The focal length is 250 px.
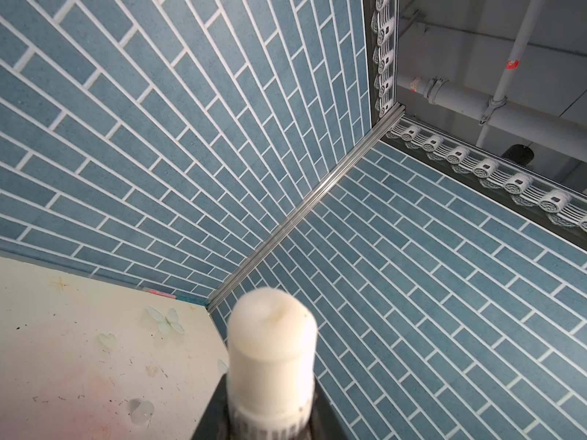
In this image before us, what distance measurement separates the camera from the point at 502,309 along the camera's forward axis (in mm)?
629

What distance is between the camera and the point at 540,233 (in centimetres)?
66.9

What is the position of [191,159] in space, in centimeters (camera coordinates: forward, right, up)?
(53.6, -23.0, 12.3)

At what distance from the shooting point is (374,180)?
86.8 cm

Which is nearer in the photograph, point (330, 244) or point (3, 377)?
point (3, 377)

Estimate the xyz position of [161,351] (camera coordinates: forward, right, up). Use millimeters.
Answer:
(508, -298, -277)

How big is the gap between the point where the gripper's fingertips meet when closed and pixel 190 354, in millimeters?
608

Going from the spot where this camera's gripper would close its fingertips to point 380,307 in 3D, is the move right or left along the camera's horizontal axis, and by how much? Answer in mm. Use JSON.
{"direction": "right", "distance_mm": 250}

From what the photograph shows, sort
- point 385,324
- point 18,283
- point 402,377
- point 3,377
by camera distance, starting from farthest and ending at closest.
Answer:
point 385,324 → point 402,377 → point 18,283 → point 3,377

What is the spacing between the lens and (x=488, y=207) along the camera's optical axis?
2.381 ft

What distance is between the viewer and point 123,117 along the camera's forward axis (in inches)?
16.26

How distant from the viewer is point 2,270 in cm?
34.9

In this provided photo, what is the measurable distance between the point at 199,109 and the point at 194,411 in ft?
1.887

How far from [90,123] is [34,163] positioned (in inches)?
4.18

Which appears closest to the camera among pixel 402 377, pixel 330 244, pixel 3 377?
pixel 3 377

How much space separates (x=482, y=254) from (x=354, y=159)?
1.477 feet

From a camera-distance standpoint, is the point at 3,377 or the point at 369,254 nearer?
the point at 3,377

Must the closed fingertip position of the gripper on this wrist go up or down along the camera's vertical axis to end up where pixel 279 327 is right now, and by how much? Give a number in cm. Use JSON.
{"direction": "up", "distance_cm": 3.3}

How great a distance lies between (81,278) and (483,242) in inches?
38.02

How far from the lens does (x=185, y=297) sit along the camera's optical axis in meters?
0.767

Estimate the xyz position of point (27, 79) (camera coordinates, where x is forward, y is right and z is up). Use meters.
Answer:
(0.318, -0.369, 0.184)

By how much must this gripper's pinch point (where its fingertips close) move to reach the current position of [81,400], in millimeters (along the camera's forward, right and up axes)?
(220, -300, -188)

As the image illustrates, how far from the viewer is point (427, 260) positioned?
28.35 inches

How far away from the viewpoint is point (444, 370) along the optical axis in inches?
23.99

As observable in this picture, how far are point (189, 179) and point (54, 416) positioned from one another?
17.37 inches

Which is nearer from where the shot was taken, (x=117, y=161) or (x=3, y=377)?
(x=3, y=377)

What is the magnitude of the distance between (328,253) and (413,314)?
28.0 cm
